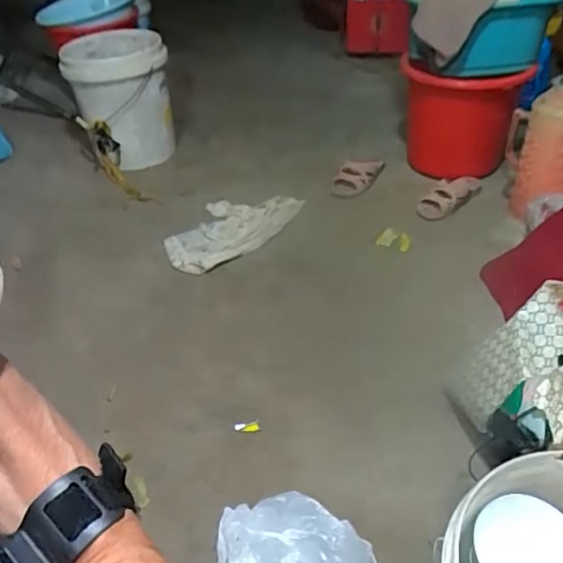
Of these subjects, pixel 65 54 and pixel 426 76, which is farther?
pixel 65 54

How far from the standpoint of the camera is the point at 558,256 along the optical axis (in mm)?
988

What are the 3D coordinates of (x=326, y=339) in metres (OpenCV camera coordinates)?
(0.086, 0.109, 1.067)

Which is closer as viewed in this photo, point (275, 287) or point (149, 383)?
point (149, 383)

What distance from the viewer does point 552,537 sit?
0.59m

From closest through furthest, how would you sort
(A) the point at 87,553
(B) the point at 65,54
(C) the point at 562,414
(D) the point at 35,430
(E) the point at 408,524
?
(A) the point at 87,553 → (D) the point at 35,430 → (C) the point at 562,414 → (E) the point at 408,524 → (B) the point at 65,54

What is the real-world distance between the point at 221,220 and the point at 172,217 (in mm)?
137

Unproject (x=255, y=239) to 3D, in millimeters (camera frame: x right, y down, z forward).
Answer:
(-60, -96, 1280)

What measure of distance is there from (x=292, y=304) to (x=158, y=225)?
1.448 ft

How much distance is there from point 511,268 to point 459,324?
144mm

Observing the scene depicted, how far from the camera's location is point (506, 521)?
599 mm

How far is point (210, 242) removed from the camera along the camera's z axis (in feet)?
4.26

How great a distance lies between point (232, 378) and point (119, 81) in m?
0.88

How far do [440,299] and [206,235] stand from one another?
21.38 inches

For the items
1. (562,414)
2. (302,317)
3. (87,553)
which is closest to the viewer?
(87,553)

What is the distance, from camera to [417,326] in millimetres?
1080

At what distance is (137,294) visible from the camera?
1.20 metres

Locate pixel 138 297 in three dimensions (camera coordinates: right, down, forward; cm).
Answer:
(-30.4, 3.4, 119.2)

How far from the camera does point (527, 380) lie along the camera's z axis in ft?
2.29

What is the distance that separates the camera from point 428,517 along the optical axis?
79.7cm

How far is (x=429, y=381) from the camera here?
0.97 metres

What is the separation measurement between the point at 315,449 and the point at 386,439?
111 mm

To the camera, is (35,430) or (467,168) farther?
(467,168)
